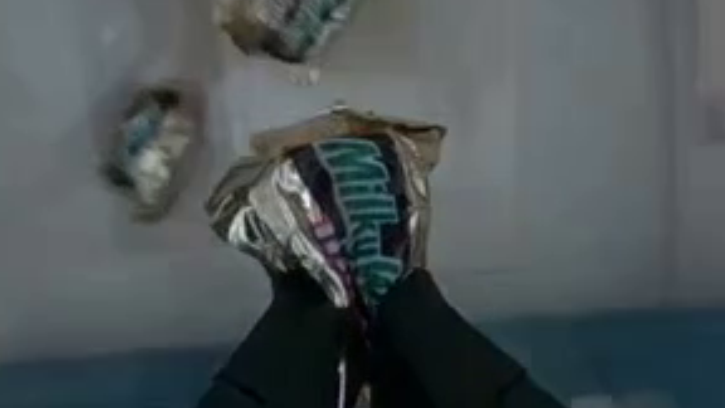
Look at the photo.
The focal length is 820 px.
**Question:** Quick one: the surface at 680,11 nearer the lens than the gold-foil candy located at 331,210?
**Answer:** no

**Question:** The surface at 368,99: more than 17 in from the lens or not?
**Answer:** no

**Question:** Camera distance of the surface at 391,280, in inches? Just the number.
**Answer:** 3.9

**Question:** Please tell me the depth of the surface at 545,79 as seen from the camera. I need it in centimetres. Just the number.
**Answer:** 26.2

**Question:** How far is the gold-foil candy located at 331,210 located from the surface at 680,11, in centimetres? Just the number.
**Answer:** 19.0

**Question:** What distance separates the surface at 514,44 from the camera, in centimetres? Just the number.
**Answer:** 25.8

